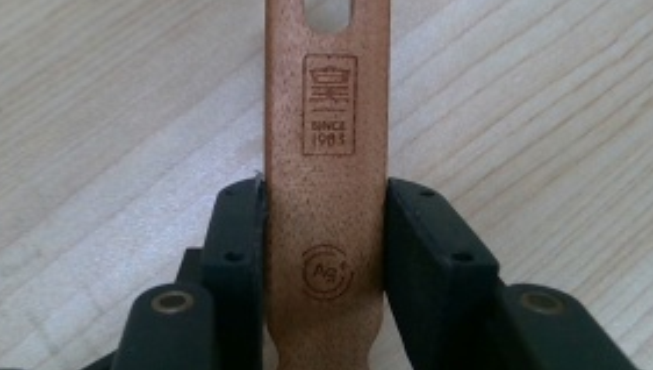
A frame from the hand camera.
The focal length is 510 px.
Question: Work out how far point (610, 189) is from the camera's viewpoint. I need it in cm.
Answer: The depth is 14.0 cm.

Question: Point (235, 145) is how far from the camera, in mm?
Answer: Approximately 134 mm.

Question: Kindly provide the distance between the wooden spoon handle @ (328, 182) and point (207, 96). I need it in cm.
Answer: Around 5.6 cm, point to point.

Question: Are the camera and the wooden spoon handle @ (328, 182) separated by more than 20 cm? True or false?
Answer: false

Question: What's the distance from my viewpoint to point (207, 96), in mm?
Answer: Close to 134 mm.

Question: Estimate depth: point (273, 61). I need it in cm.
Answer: That's 9.4 cm.

